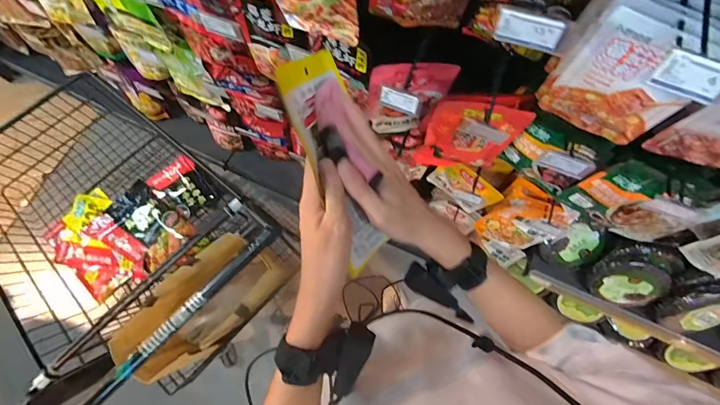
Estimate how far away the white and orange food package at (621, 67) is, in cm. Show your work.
Opposite edges: (673, 27), (580, 129)
Real span ≈ 19.0 cm
Apparent span = sqrt((673 - 580)^2 + (129 - 27)^2) = 138 px
Focal length ≈ 370 px
Distance = focal length * real span / apparent span = 370 * 19.0 / 138 = 50.9 cm
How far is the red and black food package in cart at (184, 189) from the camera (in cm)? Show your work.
Opposite edges: (164, 167), (196, 214)
Real span ≈ 14.1 cm
Apparent span = sqrt((196 - 164)^2 + (214 - 167)^2) = 57 px
Distance = focal length * real span / apparent span = 370 * 14.1 / 57 = 91.5 cm
